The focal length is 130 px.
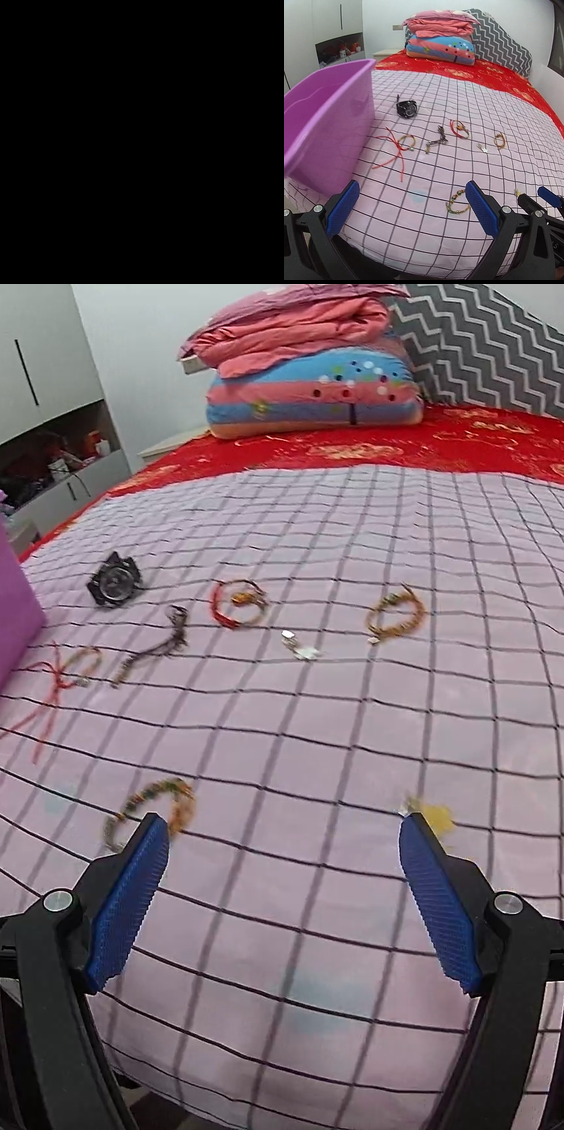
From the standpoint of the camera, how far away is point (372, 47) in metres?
1.743

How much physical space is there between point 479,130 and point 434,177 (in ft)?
0.762

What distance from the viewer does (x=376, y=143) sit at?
32.8 cm

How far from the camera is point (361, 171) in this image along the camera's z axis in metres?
0.271

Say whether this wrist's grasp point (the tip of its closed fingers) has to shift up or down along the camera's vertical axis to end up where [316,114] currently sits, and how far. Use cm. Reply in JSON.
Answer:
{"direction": "up", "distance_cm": 7.3}

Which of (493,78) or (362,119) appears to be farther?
(493,78)

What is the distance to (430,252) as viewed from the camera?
17.4 centimetres

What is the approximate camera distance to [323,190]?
0.510ft

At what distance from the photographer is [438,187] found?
270 mm

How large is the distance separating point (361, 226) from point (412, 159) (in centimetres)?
19.0

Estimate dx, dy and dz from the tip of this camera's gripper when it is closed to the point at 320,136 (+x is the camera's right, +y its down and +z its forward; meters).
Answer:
(-0.126, -0.044, 0.006)

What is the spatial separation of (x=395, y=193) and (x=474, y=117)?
37.6 cm

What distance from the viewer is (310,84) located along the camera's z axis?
0.895ft

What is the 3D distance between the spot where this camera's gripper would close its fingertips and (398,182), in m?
0.153

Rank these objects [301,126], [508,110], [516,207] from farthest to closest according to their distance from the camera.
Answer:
[508,110], [301,126], [516,207]

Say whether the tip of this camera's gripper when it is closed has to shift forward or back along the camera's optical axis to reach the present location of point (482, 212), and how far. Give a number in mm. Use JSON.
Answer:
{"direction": "back", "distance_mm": 52}

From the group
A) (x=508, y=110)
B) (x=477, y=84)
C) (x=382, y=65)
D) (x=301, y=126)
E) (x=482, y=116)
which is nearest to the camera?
(x=301, y=126)

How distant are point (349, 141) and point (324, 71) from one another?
0.285m

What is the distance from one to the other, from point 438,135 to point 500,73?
1.318 metres

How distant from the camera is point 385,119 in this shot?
1.304 feet

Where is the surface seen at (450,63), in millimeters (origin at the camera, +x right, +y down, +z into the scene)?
(240, -664, 1004)

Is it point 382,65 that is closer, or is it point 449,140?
point 449,140

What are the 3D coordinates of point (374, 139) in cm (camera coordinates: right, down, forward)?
(-13.3, -0.3, 33.8)

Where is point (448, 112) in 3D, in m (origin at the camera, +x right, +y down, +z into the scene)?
(0.089, -0.101, 0.462)

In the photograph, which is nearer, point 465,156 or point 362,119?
point 362,119

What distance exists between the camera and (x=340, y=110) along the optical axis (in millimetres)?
177

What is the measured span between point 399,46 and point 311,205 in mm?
2248
